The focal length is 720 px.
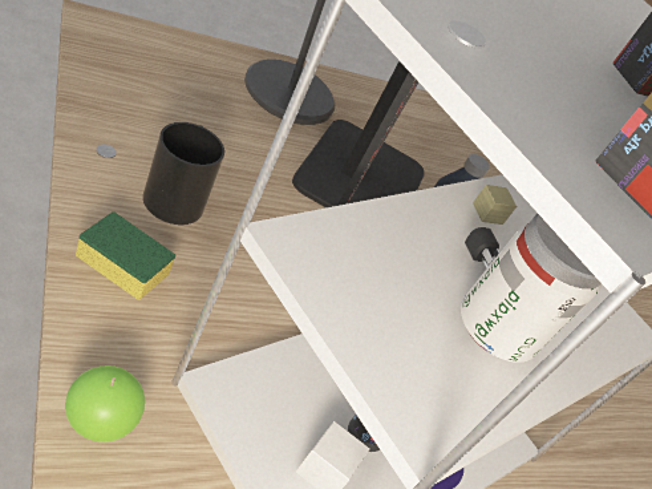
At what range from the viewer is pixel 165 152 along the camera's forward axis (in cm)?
83.4

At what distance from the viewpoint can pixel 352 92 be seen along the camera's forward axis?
1.28 metres

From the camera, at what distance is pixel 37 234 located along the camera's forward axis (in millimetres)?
1796

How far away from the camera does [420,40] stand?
41.9 centimetres

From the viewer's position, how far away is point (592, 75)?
19.26 inches

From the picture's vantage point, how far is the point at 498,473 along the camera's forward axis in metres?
0.80

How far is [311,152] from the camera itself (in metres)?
1.09

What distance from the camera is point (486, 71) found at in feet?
1.40

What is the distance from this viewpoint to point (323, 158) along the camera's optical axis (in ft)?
3.58

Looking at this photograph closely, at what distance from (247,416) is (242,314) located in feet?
0.48

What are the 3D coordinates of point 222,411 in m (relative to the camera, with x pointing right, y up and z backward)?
(-0.103, -0.167, -0.720)

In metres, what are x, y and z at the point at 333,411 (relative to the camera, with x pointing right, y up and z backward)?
(0.009, -0.179, -0.771)

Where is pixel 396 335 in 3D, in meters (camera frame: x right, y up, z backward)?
(0.056, -0.072, -0.567)
